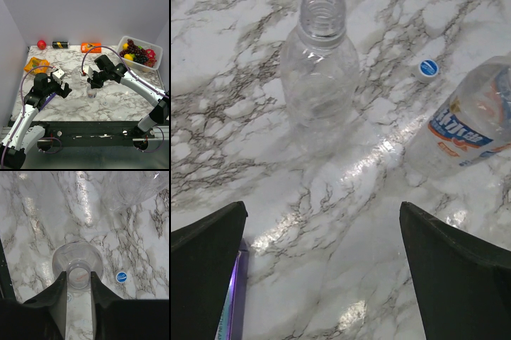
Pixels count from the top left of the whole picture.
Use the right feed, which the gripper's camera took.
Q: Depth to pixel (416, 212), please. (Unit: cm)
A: 12.7 cm
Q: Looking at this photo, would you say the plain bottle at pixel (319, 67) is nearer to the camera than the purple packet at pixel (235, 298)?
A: yes
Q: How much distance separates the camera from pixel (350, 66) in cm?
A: 20.6 cm
